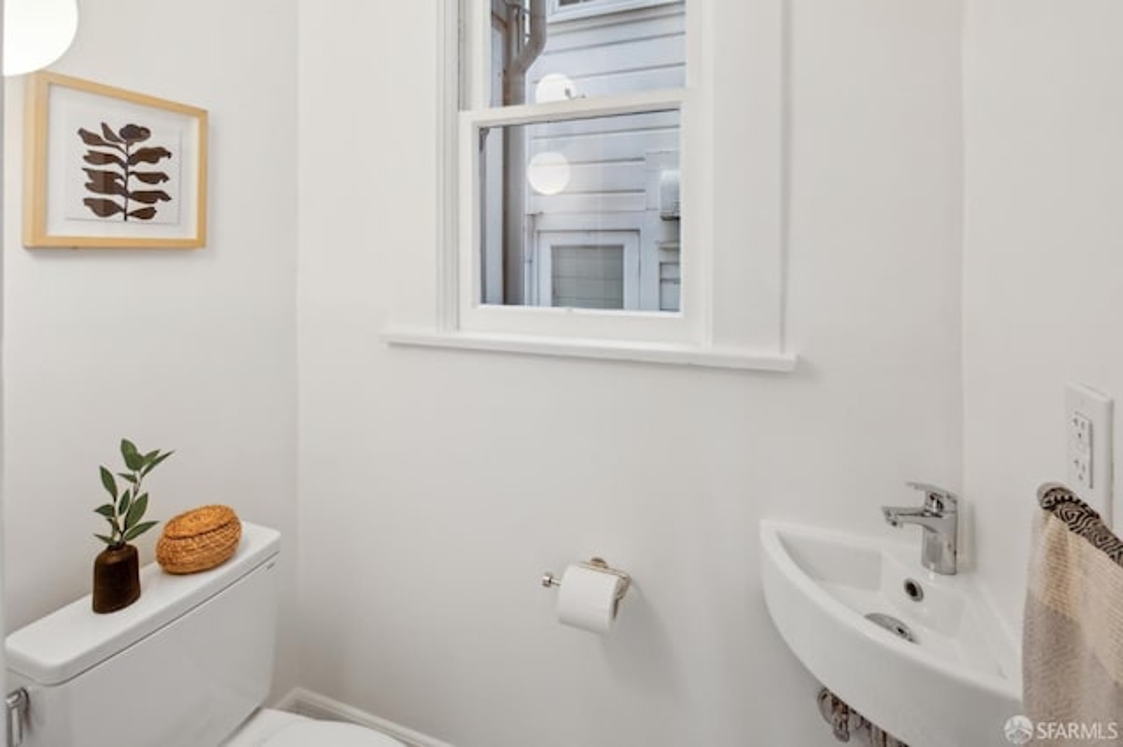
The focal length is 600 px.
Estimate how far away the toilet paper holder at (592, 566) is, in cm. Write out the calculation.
Endpoints: (544, 573), (629, 587)
Physical span ≈ 19.1 cm
Span in pixels = √((629 − 544)² + (587 − 573)²) = 86 px
Distance from the camera = focal length × physical span ÷ span in pixels = 600 × 19.1 ÷ 86 = 133.3 cm
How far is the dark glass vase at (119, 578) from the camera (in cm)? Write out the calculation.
Endpoints: (116, 543), (116, 611)
Physical span ≈ 12.1 cm
Span in pixels = 611 − 543 = 68 px
Distance from the camera = focal length × physical span ÷ span in pixels = 600 × 12.1 ÷ 68 = 106.8 cm
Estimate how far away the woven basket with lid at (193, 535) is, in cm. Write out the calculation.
Endpoints: (157, 540), (240, 540)
Physical span ≈ 16.5 cm
Span in pixels = 240 − 157 = 83 px
Distance from the camera = focal length × physical span ÷ span in pixels = 600 × 16.5 ÷ 83 = 119.3 cm
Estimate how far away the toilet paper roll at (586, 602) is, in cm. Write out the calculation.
Endpoints: (596, 566), (580, 629)
Physical span ≈ 13.6 cm
Span in pixels = √((596 − 580)² + (629 − 566)²) = 65 px
Distance from the camera = focal length × physical span ÷ span in pixels = 600 × 13.6 ÷ 65 = 125.5 cm
